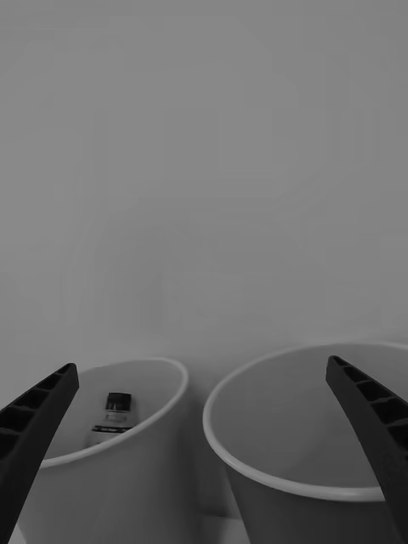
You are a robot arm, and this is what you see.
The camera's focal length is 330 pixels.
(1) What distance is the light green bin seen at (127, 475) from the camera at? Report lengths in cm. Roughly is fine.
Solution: 27
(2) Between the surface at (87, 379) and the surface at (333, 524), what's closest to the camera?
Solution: surface at (333, 524)
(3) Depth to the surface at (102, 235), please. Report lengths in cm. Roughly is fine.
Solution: 42
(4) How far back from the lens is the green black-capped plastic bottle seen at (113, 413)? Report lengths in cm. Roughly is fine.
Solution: 41
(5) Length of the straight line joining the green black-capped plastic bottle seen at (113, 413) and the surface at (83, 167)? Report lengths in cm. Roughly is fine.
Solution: 31
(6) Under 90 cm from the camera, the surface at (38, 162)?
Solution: Yes
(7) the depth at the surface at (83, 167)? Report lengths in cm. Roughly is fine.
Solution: 42
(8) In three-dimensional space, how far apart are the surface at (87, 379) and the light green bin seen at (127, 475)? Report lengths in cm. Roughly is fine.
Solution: 18
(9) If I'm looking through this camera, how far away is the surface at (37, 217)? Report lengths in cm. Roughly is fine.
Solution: 45
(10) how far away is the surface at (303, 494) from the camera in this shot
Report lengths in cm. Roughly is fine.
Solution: 17
